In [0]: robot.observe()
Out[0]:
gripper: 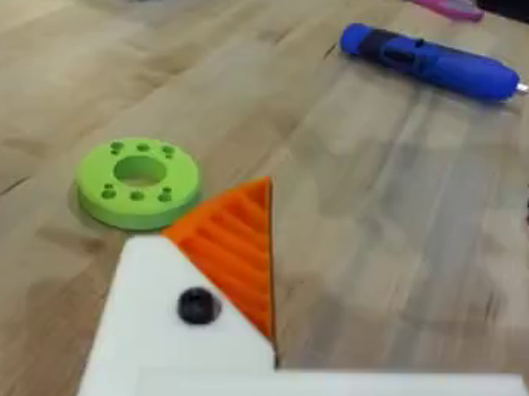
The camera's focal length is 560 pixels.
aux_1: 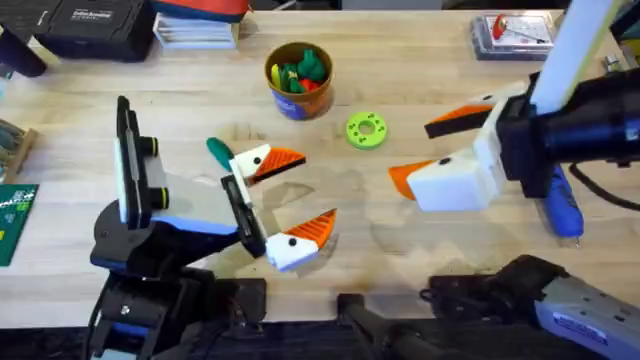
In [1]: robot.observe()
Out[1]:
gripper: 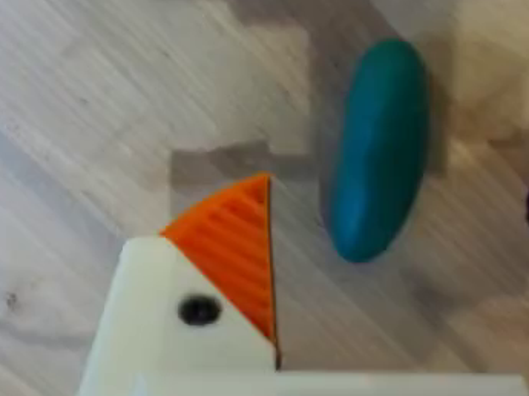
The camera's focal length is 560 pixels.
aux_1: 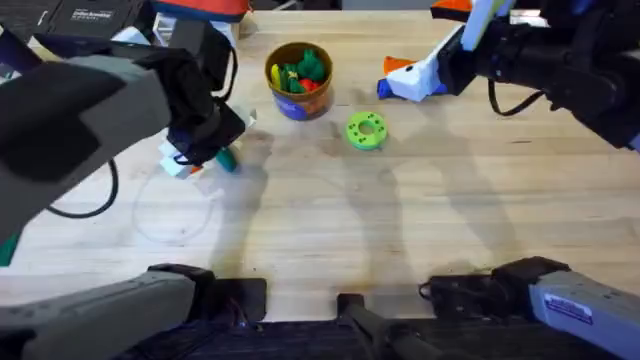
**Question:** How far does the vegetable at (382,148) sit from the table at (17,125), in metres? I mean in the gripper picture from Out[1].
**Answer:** 0.145

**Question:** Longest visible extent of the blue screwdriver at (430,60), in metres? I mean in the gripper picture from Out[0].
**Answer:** 0.210

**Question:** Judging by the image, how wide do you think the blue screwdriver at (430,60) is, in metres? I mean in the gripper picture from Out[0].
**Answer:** 0.044

